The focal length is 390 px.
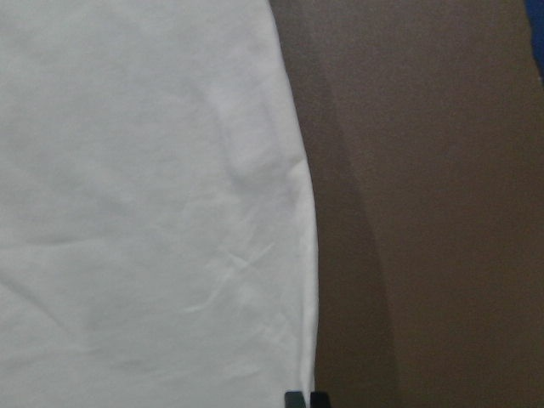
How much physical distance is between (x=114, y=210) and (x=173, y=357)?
71 millimetres

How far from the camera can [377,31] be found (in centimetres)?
16.9

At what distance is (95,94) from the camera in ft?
0.576

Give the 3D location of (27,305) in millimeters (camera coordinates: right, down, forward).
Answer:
(-112, 47, 179)

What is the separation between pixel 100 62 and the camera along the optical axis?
175 mm

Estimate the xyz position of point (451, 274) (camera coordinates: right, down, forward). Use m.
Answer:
(0.076, 0.031, 0.168)

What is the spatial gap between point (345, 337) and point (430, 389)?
4.2 cm

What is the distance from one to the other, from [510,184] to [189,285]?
0.475 ft

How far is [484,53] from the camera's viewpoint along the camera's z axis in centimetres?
16.6

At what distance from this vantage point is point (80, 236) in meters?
0.177

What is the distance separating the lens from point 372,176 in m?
0.170

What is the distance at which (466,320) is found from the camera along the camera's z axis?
168 mm

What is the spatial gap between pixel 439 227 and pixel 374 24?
9.2cm

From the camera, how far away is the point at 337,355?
0.562 ft

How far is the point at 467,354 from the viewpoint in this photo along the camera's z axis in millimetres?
168

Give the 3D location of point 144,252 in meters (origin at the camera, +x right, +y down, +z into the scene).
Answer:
(-0.057, 0.022, 0.175)

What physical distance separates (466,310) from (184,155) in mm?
139

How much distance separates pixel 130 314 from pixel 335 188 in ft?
0.352
